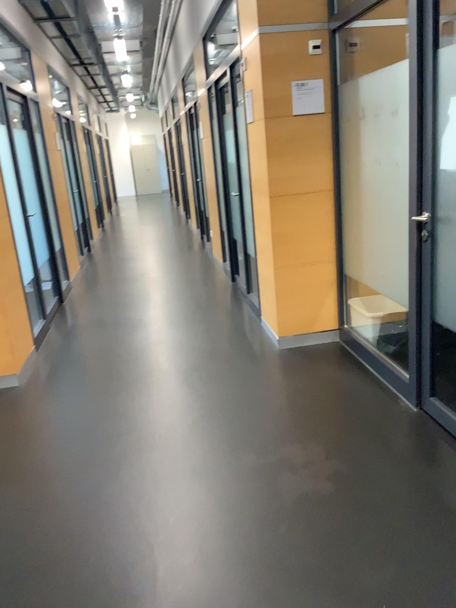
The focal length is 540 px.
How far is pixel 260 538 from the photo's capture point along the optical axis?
2.04 metres

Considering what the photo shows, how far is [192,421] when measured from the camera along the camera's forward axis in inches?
118

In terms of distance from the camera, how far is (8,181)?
4483 mm

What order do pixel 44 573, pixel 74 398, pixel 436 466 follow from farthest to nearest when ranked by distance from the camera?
pixel 74 398 → pixel 436 466 → pixel 44 573

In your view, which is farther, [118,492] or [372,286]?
[372,286]

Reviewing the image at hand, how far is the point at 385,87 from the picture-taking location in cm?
345

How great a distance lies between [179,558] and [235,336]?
2408mm

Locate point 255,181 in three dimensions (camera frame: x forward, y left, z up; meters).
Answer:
(3.63, -0.19, 0.82)

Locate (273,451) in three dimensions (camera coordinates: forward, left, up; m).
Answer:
(2.62, -0.22, -0.71)

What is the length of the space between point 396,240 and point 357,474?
6.02 ft

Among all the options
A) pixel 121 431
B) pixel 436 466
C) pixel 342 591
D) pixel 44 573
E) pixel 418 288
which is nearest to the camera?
pixel 342 591

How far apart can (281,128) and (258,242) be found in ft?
2.54

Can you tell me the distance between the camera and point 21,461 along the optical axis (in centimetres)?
273

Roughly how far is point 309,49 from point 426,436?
95.8 inches

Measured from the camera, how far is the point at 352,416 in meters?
2.88

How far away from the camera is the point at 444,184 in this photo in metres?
2.45

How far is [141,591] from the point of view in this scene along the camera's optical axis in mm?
1843

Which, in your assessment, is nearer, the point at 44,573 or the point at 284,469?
the point at 44,573

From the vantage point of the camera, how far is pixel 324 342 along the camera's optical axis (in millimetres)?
3949

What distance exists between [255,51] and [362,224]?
1323 millimetres

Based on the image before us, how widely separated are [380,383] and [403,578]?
4.98 ft

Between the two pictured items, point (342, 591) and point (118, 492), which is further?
point (118, 492)

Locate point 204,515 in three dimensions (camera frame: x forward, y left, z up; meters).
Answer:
(2.20, 0.09, -0.85)
